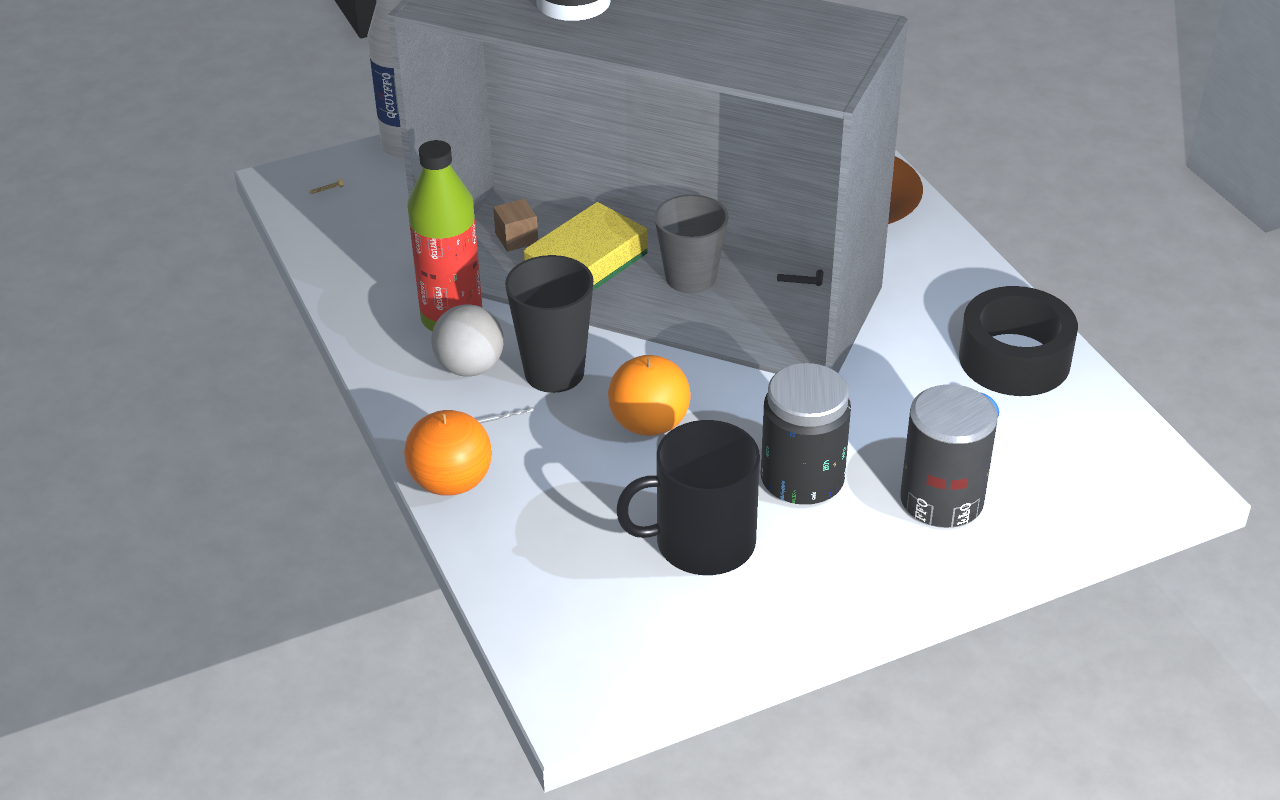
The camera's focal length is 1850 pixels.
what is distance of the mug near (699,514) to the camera About 5.0 ft
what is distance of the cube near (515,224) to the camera About 6.2 ft
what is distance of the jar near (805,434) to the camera About 5.2 ft
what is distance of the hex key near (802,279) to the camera About 6.1 ft
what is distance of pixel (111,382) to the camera About 10.3 ft
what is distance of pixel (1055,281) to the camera About 10.8 ft
